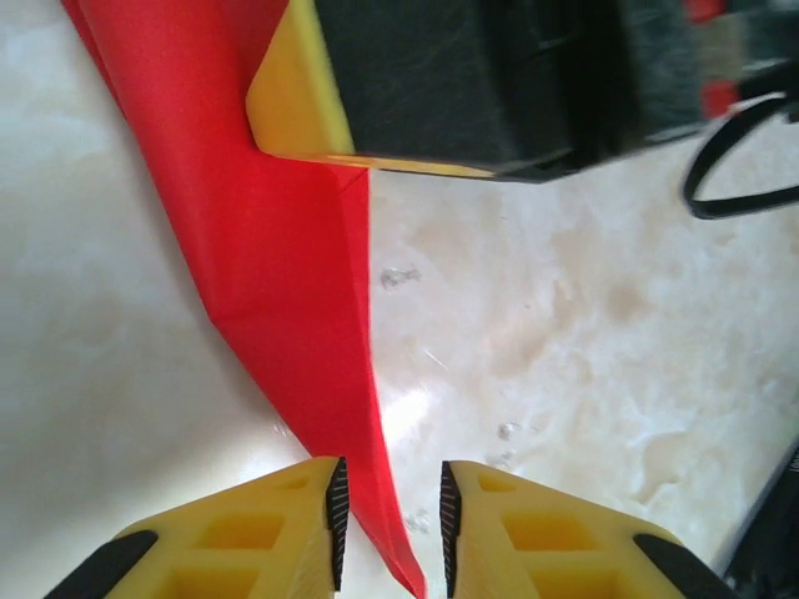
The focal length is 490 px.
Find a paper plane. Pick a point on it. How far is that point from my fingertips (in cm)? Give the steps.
Where the fingertips would meet: pixel (395, 482), depth ≈ 9.4 cm
Paper plane: pixel (287, 273), depth ≈ 13.7 cm
Forward = object depth − fingertip depth = 13.7 − 9.4 = 4.3 cm
Right of the fingertips ≈ -3.0 cm
Down from the fingertips ≈ -4.3 cm
Straight-line distance = √(forward² + right² + down²) = √(4.3² + (-3.0)² + (-4.3)²) = 6.8 cm
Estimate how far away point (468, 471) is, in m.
0.08
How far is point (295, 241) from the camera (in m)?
0.14
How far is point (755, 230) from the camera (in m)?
0.28
